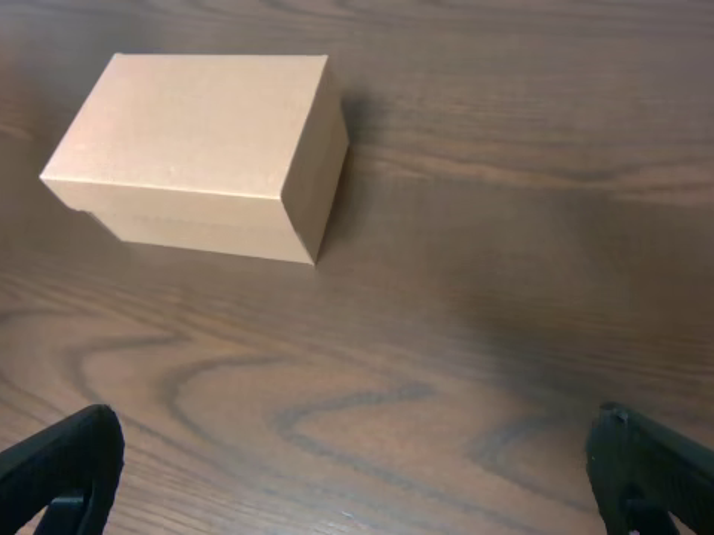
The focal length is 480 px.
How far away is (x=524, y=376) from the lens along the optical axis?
331mm

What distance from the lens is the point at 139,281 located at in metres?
0.418

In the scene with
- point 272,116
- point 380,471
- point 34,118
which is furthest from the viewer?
point 34,118

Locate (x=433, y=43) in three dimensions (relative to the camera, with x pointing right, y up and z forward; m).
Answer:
(0.079, 0.230, 0.494)

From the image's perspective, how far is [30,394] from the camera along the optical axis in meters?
0.385

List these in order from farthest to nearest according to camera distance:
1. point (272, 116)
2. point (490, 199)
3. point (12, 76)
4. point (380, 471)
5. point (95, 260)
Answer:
point (12, 76)
point (95, 260)
point (490, 199)
point (272, 116)
point (380, 471)

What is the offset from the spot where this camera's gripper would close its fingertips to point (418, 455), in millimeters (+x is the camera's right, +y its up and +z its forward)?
(42, -90, 224)

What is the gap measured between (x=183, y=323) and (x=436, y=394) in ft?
0.687

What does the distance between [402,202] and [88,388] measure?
0.296 meters

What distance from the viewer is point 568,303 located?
13.74 inches

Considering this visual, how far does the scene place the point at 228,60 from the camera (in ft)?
1.236

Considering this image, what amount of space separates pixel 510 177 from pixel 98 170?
322mm

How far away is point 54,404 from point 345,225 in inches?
10.84

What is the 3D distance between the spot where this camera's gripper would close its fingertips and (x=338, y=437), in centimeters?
25.2

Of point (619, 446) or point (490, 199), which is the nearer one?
point (619, 446)

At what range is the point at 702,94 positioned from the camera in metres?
0.413

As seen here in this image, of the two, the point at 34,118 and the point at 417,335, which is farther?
the point at 34,118

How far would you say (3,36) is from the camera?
2.099 feet

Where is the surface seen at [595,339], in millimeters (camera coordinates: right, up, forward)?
(165, -50, 334)

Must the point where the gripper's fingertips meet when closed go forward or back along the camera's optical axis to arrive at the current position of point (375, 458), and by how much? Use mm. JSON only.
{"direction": "forward", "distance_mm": 227}

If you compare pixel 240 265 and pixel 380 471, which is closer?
pixel 380 471

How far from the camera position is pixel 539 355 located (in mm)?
336

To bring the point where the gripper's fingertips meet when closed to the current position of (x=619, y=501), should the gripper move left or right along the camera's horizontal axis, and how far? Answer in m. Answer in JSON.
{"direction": "right", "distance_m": 0.048}

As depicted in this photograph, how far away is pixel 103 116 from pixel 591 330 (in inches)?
15.60

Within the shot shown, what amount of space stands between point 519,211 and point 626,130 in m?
0.123

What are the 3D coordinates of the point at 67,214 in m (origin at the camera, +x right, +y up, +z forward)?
(-0.285, 0.052, 0.468)

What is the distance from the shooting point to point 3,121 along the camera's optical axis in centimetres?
55.4
